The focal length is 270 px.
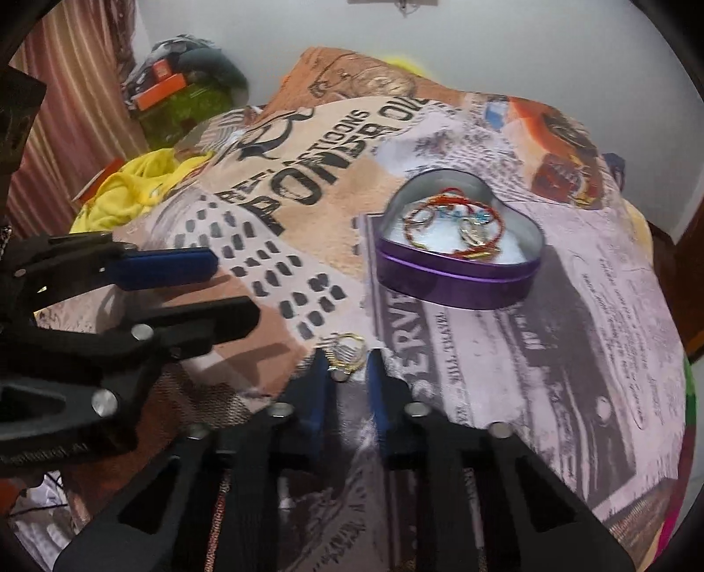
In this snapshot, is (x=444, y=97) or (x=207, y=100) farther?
(x=207, y=100)

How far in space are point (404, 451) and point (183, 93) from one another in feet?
5.465

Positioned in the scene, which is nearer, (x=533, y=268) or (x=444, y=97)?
(x=533, y=268)

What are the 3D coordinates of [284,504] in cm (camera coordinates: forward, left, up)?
(8.2, 2.3, -8.6)

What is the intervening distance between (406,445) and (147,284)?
0.127 meters

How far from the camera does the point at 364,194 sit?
20.2cm

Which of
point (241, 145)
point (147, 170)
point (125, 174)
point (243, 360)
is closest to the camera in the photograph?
point (243, 360)

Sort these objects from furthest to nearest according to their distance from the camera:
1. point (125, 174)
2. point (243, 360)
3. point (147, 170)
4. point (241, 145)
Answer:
point (147, 170) → point (125, 174) → point (241, 145) → point (243, 360)

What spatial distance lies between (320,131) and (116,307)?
251 millimetres

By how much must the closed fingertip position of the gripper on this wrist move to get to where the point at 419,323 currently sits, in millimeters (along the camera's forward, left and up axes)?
(6, -39, 20)

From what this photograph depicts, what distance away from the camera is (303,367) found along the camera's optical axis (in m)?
0.126

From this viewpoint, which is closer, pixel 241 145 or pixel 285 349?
pixel 285 349

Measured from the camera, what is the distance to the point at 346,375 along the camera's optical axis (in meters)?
0.122

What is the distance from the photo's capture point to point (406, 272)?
0.452ft

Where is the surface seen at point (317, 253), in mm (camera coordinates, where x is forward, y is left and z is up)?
(171, 16, 24)

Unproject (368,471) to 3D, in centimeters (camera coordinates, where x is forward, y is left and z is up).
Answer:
(9.3, -1.1, -7.4)

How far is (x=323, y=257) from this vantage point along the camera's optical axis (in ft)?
0.556

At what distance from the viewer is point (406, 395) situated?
88 millimetres

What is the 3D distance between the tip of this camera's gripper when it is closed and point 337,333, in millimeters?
18

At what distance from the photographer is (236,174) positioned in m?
0.206

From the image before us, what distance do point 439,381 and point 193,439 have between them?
0.102 meters

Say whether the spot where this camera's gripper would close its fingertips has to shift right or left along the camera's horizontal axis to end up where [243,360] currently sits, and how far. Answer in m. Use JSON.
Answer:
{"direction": "left", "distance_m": 0.046}

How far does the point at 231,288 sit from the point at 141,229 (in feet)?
0.292

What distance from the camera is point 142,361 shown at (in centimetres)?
6.1

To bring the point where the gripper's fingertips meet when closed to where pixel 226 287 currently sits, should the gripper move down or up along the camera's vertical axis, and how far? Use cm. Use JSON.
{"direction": "up", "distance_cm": 3.8}

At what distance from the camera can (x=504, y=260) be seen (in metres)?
0.123

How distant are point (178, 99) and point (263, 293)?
1540 millimetres
